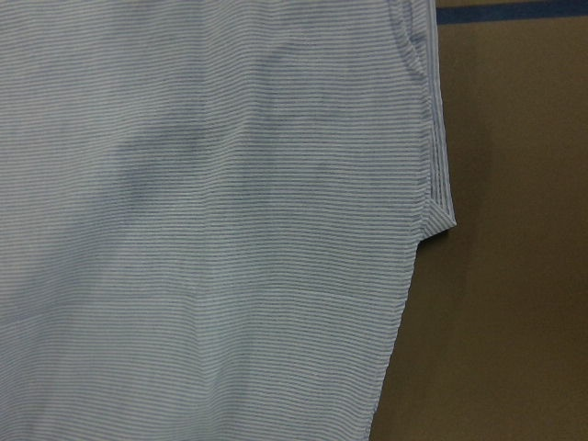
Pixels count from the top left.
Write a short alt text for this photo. Pale striped fabric spread over a brown surface.
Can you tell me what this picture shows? A piece of light blue-grey cloth with thin lines, possibly a garment, lies on a brown surface with a dark blue strip near the top right corner.
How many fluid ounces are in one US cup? 8 fluid ounces
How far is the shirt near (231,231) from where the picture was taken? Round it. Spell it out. twenty-six centimetres
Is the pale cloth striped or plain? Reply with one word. Striped
